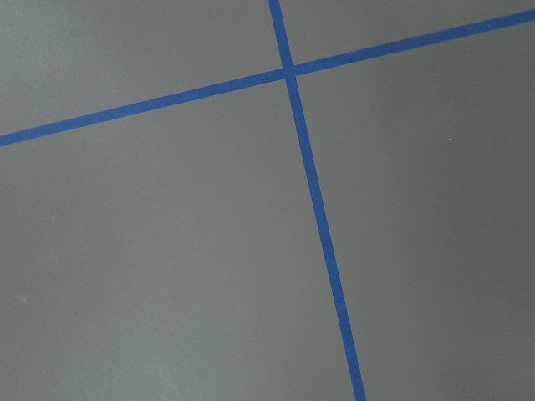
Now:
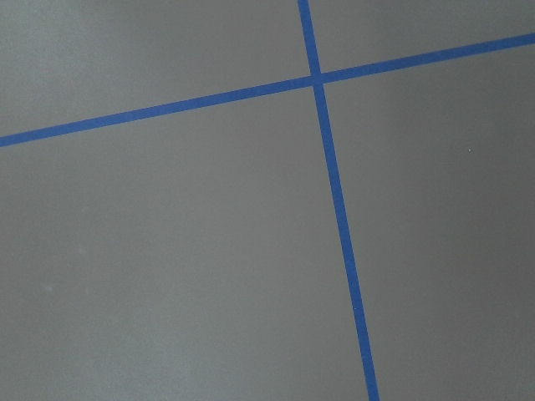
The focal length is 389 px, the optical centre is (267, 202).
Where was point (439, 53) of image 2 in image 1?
[415, 39]
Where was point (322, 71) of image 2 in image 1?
[294, 63]
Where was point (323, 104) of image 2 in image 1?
[297, 98]
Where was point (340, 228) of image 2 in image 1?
[319, 225]
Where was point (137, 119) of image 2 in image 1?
[104, 120]
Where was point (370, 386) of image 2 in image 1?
[356, 385]
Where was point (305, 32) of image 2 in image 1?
[275, 23]
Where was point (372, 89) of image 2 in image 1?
[347, 80]
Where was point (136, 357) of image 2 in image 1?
[116, 365]
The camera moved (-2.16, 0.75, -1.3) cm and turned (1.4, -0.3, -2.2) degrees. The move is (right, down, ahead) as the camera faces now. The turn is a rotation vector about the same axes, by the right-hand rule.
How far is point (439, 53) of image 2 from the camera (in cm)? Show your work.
Match in image 1: (415, 39)
Lens distortion: small
Corrected for the turn = (415, 39) rotated by (-1.4, 0.3, 2.2) degrees = (422, 56)
Shift in x = 422 − 439 = -17 px
Pixels from centre = 422 − 267 = 155 px
Depth = (focal length × move right − pixels from centre × move ahead) / shift = (389 × (-2.16) − 155 × (-1.3)) / (-17) = (-840.24 − (-201.5)) / (-17) = -638.74 / (-17) = 37.6 cm
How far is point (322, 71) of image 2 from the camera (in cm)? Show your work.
Match in image 1: (294, 63)
Lens distortion: small
Corrected for the turn = (294, 63) rotated by (-1.4, 0.3, 2.2) degrees = (301, 75)
Shift in x = 301 − 322 = -21 px
Pixels from centre = 301 − 267 = 34 px
Depth = (focal length × move right − pixels from centre × move ahead) / shift = (389 × (-2.16) − 34 × (-1.3)) / (-21) = (-840.24 − (-44.2)) / (-21) = -796.04 / (-21) = 37.9 cm
